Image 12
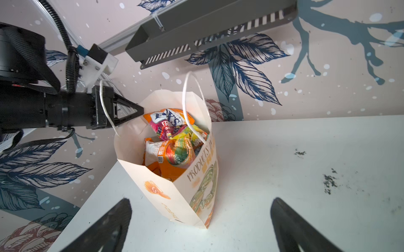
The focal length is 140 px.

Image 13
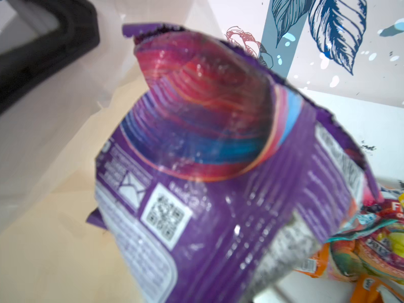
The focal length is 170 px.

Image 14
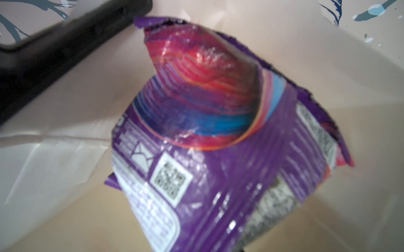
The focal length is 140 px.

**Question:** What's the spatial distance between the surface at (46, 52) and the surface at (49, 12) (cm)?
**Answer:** 64.0cm

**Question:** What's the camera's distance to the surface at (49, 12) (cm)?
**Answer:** Maybe 43.6cm.

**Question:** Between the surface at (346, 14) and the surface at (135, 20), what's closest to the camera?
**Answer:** Should be the surface at (135, 20).

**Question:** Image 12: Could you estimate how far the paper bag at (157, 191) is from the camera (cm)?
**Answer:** Roughly 25.0cm.

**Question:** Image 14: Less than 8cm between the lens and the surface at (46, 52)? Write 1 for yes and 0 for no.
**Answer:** 1

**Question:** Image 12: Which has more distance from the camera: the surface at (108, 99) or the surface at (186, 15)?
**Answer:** The more distant is the surface at (186, 15).

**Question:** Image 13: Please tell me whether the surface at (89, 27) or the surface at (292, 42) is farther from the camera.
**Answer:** Farther: the surface at (292, 42)

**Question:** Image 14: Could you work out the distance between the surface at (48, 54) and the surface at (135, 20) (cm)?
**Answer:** approx 3.6cm

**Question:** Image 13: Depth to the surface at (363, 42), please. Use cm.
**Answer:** Maybe 35.7cm.

